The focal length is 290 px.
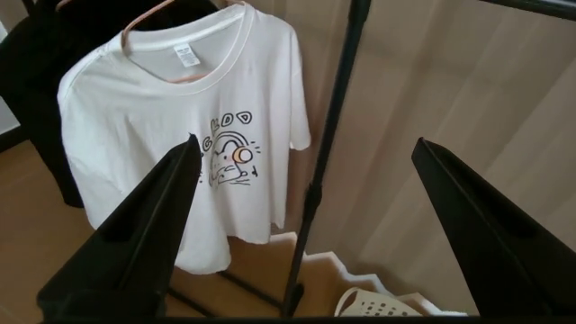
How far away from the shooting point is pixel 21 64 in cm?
48.4

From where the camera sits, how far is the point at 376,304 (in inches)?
41.67

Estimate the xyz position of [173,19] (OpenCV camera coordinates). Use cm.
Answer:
(-22.0, -27.5, 55.1)

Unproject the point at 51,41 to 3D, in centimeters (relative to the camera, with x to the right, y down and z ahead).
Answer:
(-40.6, -20.8, 48.9)

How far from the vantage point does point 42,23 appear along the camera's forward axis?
474mm

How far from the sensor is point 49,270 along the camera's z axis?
110.6 centimetres

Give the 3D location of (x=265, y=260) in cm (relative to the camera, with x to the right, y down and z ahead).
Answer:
(-9.4, 43.3, 127.4)

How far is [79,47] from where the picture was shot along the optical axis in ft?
1.679

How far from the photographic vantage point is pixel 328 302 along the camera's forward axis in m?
1.191

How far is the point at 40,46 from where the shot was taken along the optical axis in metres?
0.486

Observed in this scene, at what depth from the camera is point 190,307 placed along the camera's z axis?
43.78 inches

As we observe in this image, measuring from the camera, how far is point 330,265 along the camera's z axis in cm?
132.1
